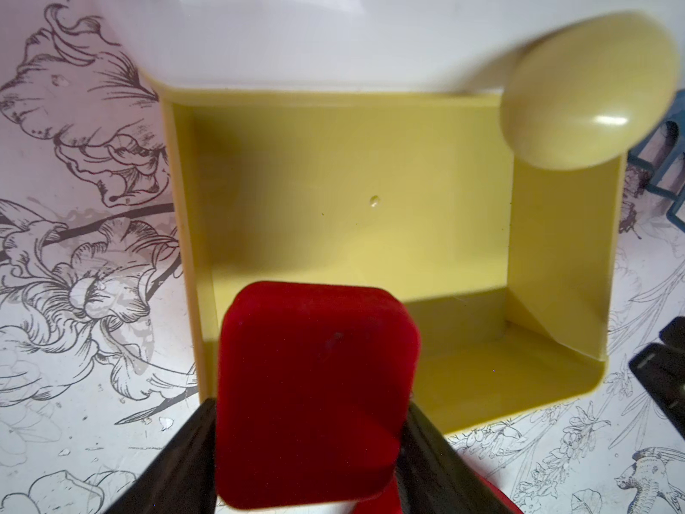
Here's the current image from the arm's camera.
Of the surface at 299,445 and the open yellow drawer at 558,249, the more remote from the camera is the open yellow drawer at 558,249.
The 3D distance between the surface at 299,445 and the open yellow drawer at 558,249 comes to one hundred sixty-nine millimetres.
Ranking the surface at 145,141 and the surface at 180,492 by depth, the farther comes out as the surface at 145,141.
